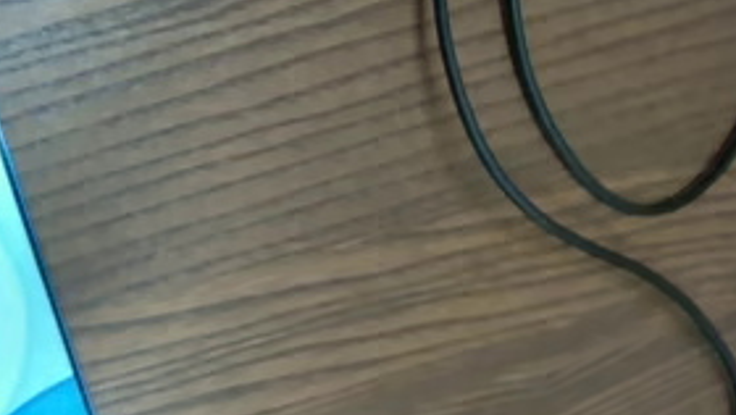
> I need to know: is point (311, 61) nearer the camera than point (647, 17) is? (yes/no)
yes
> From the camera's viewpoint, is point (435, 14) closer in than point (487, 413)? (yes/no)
yes
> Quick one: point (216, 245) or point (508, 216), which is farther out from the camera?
point (508, 216)
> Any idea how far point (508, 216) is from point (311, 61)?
4.0 inches
